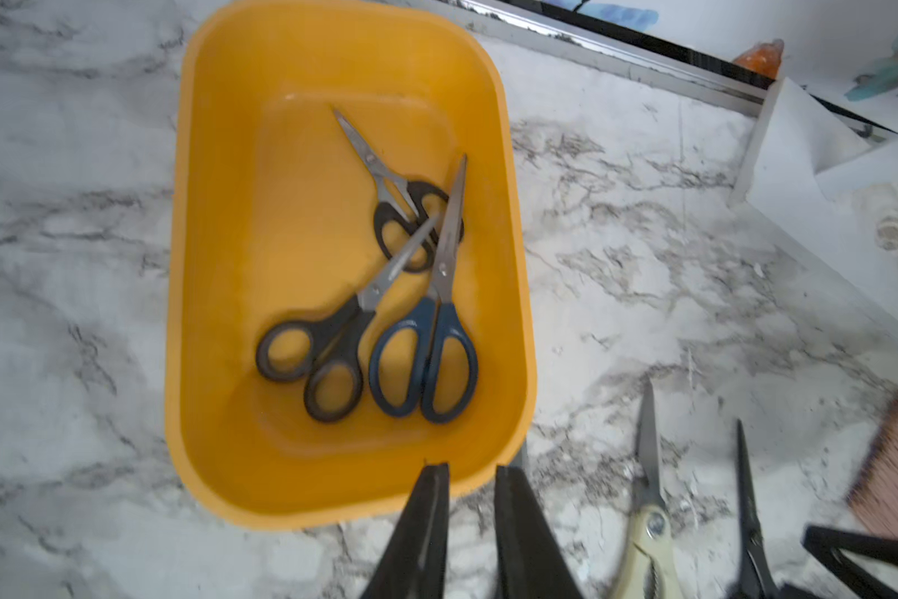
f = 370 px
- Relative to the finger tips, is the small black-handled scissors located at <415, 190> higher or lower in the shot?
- higher
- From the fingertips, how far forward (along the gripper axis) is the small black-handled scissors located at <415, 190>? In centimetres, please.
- 19.6 cm
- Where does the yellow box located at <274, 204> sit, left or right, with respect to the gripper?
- left
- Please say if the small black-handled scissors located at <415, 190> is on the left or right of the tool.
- left
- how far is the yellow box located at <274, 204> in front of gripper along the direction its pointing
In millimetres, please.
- 171 mm
